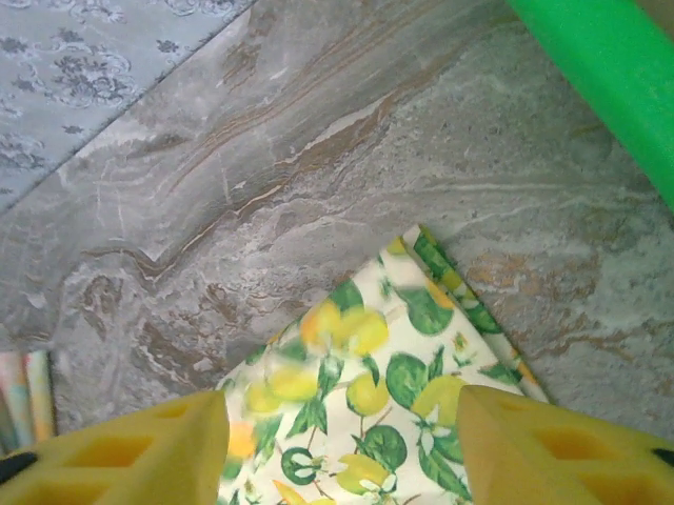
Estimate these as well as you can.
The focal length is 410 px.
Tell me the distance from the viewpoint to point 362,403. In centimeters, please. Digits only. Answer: 18.6
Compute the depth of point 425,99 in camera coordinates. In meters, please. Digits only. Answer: 0.198
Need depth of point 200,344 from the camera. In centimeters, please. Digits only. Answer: 25.9
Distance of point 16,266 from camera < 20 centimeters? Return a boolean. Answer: False
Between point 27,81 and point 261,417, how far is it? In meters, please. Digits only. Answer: 0.266
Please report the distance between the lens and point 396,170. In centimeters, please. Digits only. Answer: 20.3
